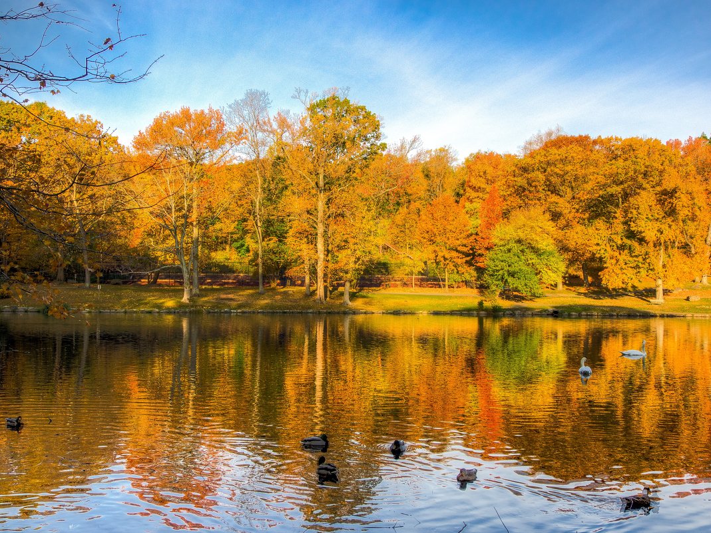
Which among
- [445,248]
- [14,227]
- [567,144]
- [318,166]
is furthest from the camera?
[567,144]

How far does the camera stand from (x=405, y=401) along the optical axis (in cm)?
1666

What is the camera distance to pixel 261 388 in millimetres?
17984

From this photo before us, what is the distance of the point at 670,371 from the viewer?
22469mm

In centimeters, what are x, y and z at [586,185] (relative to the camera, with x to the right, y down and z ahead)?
(2443, -858, 6169)

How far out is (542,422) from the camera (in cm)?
1464

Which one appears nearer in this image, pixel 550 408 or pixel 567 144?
pixel 550 408

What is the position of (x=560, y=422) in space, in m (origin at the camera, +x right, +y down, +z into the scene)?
(5.14, 3.91, 14.66)

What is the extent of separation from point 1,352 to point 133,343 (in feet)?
17.6

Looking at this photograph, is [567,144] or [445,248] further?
[567,144]

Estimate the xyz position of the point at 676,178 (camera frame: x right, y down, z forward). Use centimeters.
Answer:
(3025, -828, 5500)

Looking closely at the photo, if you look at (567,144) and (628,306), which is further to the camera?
(567,144)

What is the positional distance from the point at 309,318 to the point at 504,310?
17.6m

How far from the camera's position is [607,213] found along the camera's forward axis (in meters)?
63.2

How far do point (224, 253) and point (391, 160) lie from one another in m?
21.3

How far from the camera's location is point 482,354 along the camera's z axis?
26.3 m

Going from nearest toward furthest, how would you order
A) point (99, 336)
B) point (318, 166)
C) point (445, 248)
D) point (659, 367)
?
point (659, 367) → point (99, 336) → point (318, 166) → point (445, 248)

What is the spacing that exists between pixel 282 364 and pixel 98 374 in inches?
254

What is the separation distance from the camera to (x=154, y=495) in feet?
31.6

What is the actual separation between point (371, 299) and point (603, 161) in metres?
32.2

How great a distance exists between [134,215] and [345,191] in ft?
57.6

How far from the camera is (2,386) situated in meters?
17.4

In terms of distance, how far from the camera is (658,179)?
5653 centimetres
